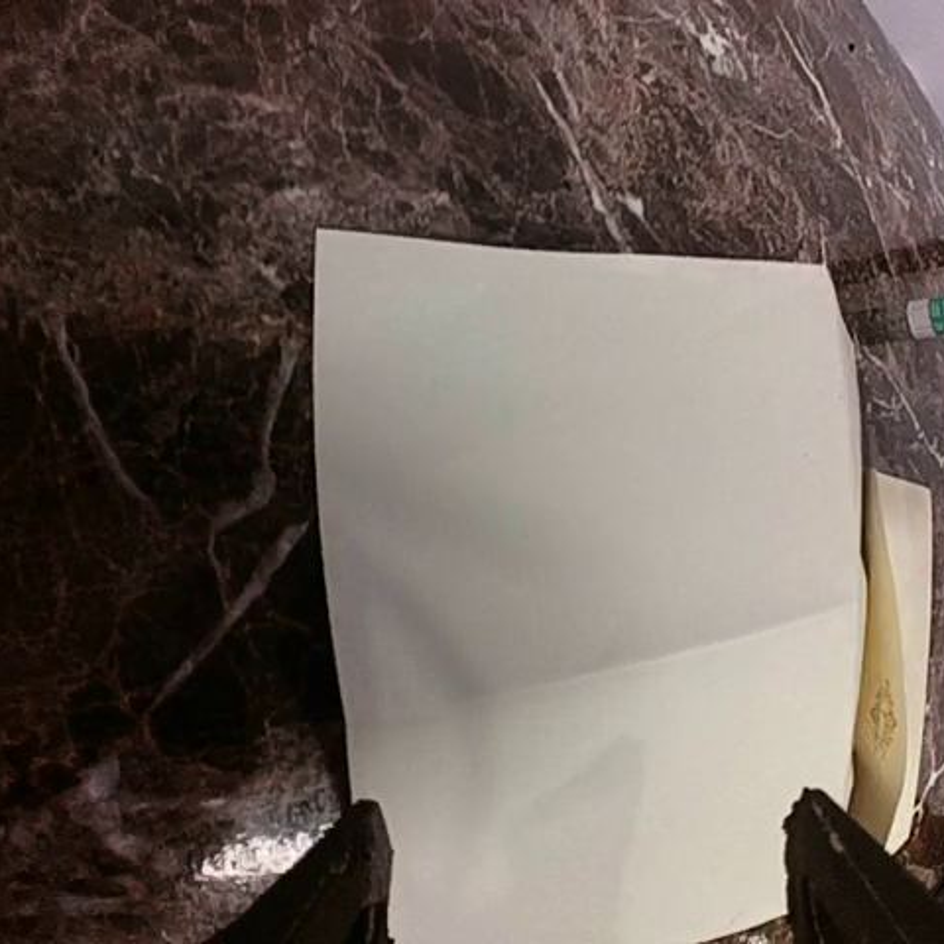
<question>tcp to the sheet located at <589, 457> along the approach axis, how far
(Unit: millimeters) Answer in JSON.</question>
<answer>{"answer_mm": 87}</answer>
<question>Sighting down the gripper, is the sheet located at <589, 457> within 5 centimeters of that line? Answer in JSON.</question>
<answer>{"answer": true}</answer>
